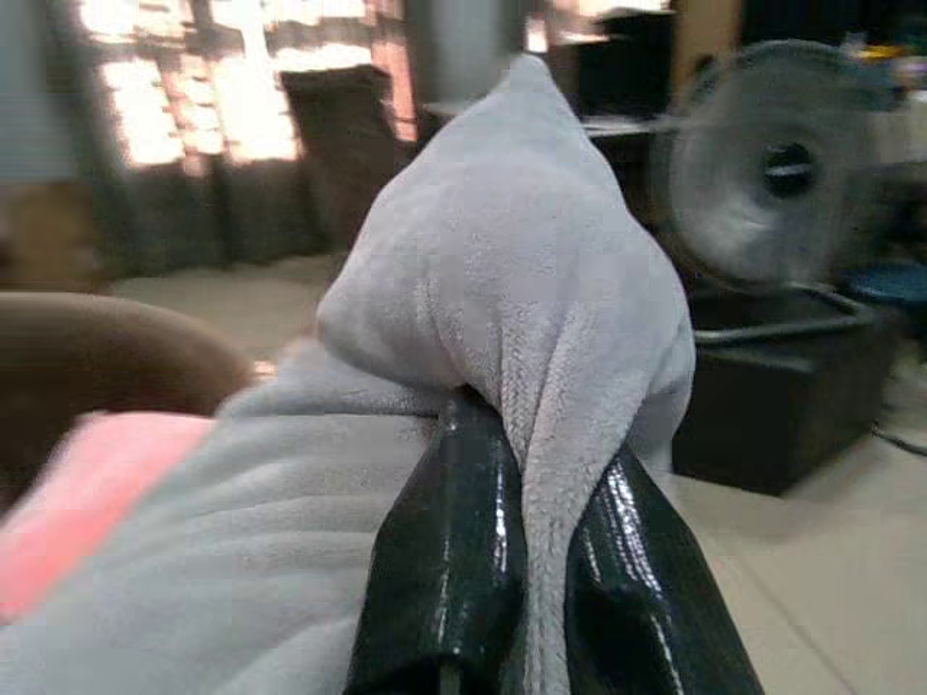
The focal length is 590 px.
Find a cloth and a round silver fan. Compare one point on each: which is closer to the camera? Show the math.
Cloth: pixel (503, 274), depth ~ 8.4 cm
Round silver fan: pixel (764, 184), depth ~ 100.0 cm
Compare the depths: 8.4 < 100.0
Closer to the camera: cloth
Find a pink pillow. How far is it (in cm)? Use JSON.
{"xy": [113, 456], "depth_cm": 55.4}
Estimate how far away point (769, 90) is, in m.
0.982
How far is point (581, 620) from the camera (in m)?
0.059
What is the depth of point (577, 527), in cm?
6.3
